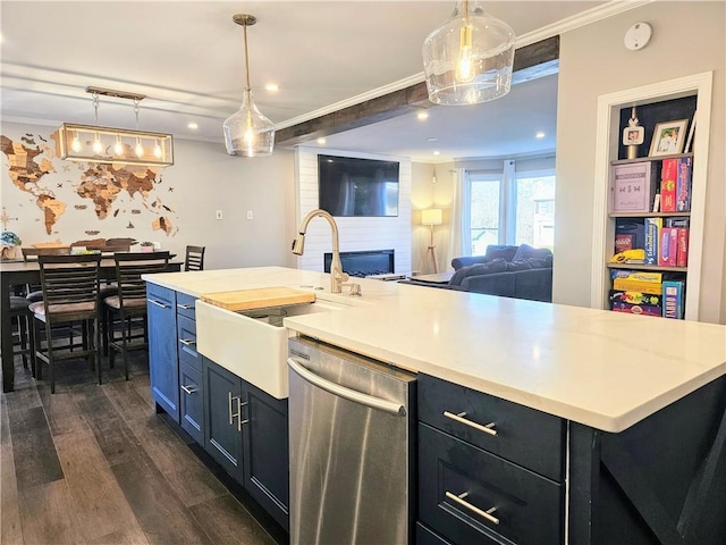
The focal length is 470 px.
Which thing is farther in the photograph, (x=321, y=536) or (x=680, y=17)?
(x=680, y=17)

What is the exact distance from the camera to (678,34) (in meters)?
2.49

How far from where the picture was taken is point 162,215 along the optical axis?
609cm

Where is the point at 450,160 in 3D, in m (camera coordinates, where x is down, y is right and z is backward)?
(-2.12, 1.66, -8.99)

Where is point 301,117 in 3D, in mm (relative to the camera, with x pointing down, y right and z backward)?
(-1743, -696, -5344)

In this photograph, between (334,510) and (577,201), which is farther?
(577,201)

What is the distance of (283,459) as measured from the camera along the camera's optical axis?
1763 millimetres

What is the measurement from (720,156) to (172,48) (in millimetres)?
3343

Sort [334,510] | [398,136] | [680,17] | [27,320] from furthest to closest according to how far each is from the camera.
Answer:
[398,136] > [27,320] > [680,17] > [334,510]

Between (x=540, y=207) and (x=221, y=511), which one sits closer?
(x=221, y=511)

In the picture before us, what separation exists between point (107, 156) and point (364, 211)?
4.65m

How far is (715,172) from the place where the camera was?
2428 millimetres

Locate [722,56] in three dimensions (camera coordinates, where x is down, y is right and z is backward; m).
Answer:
(-1.08, 1.79, -2.37)

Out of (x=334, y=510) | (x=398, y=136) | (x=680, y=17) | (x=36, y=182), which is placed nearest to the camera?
(x=334, y=510)

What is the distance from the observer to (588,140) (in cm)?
293

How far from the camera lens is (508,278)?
472 cm

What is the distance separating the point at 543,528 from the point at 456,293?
146 centimetres

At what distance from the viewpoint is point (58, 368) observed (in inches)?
166

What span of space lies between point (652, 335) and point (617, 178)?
182 centimetres

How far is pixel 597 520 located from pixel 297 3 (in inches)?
107

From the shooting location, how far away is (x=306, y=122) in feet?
17.6

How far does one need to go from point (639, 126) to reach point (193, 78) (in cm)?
331

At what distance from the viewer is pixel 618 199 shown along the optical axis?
295 cm
